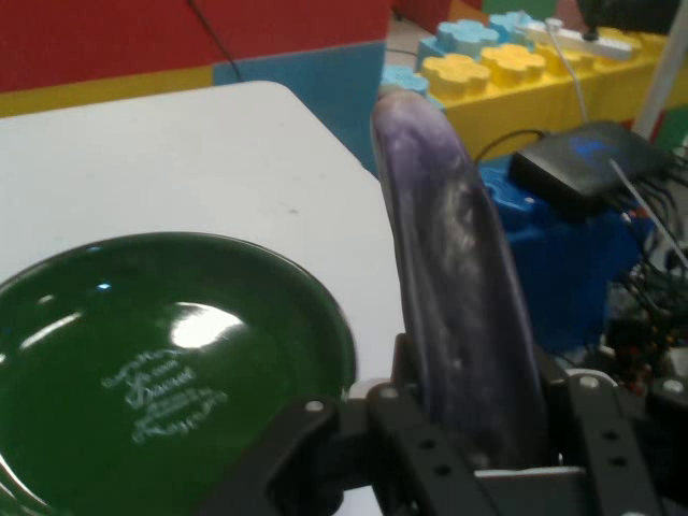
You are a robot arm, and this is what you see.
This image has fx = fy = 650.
[request] Which is further into the scene, the green plate at (152, 366) or the eggplant at (462, 290)?
[reply] green plate
[request] Which is further into the scene, the spot at pixel (366, 323) or the spot at pixel (31, 176)?
[reply] spot at pixel (31, 176)
[request] Which is further into the scene, the spot at pixel (303, 76) or the spot at pixel (486, 257)?
[reply] spot at pixel (303, 76)
[request] Measure the straight-line distance from the green plate at (152, 366) to the spot at pixel (486, 257). Give it in cm.
[reply] 27.2
[request] I'd like the distance from the camera to the spot at pixel (255, 358). Give it in cm.
[reply] 39.1
